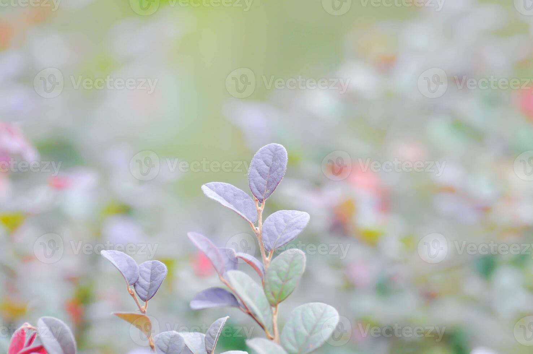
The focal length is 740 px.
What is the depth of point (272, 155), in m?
0.273
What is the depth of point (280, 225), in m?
0.268
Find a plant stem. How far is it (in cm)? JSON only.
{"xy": [266, 265], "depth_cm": 26.1}
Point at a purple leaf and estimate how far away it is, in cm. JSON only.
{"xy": [267, 171], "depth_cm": 27.2}
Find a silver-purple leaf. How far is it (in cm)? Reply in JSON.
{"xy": [252, 297], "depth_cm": 25.1}
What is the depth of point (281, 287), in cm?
25.4
